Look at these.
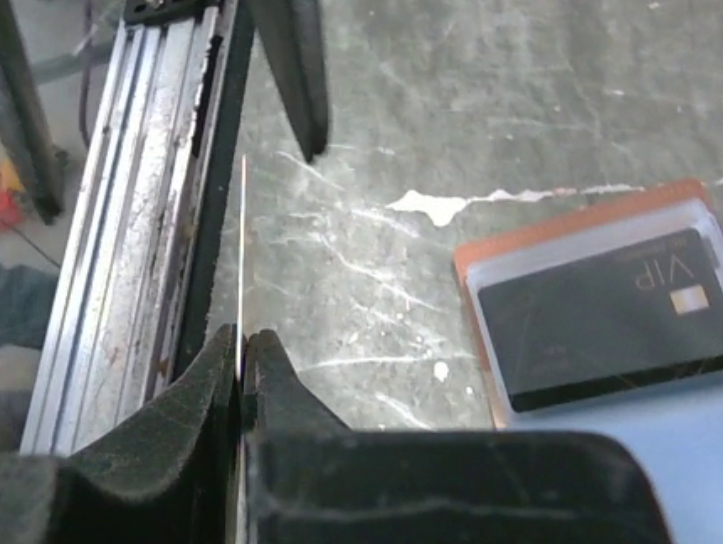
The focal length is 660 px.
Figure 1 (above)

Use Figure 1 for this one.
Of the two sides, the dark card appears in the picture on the right.
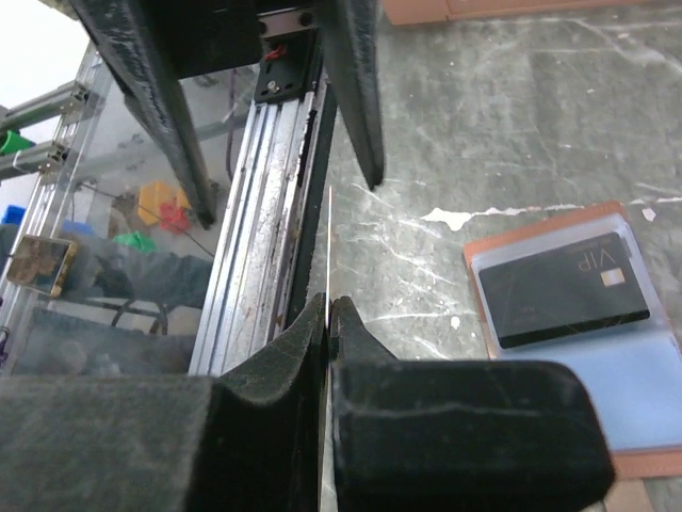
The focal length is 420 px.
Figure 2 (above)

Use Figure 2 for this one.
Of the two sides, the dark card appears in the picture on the right.
